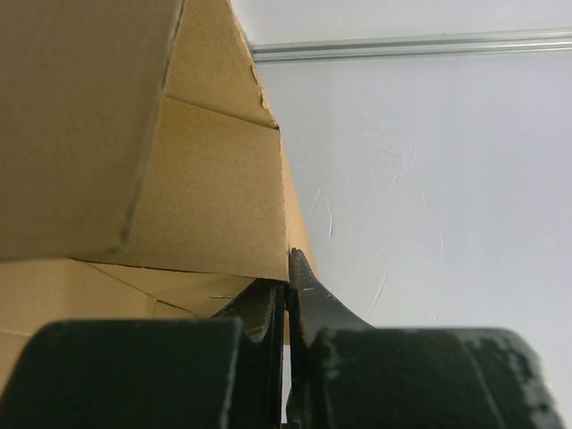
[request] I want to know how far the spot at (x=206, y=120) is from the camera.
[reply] 11.3 centimeters
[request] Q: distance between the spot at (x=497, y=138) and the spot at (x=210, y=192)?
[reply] 69.8 centimeters
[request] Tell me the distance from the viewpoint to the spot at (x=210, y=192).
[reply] 10.7 centimeters
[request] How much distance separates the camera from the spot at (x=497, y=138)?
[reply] 65.4 centimeters
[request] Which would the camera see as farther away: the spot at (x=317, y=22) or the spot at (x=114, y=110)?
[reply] the spot at (x=317, y=22)
